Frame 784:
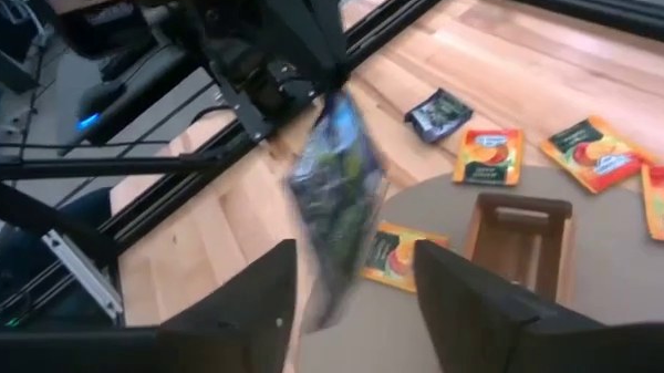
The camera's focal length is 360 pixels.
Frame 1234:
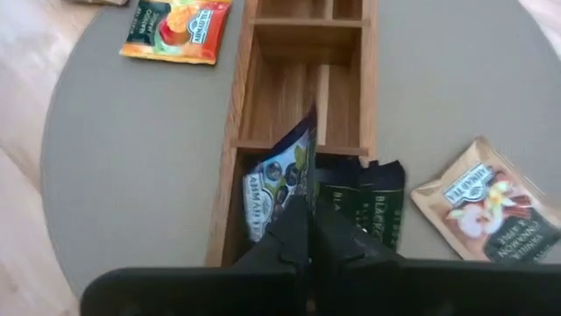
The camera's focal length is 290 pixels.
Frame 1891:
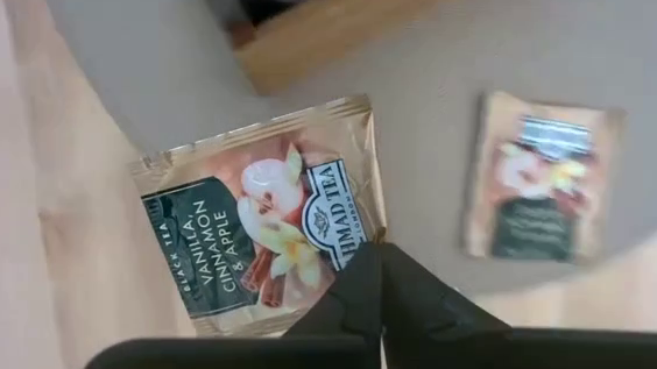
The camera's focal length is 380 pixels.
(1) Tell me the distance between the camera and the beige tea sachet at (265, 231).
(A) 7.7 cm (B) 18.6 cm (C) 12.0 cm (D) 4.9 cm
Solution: C
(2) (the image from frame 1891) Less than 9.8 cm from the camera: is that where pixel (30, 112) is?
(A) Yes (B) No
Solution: B
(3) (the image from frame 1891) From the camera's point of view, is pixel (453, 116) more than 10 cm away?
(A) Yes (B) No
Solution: A
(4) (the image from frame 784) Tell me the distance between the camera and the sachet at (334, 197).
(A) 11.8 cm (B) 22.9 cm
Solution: A
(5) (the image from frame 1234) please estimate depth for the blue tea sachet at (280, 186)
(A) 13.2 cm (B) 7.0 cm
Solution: A
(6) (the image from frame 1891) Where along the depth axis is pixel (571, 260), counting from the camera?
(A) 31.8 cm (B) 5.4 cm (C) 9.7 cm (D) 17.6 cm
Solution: D
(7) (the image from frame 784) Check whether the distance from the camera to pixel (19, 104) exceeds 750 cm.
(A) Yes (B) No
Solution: B
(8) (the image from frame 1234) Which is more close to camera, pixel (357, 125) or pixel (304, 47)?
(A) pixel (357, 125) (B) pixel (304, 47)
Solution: A
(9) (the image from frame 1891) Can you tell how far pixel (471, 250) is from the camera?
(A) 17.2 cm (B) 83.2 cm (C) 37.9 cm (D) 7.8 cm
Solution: A
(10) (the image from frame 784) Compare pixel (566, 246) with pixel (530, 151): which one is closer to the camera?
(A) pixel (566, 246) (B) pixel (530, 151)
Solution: A
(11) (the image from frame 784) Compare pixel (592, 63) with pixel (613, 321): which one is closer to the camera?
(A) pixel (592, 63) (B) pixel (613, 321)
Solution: B
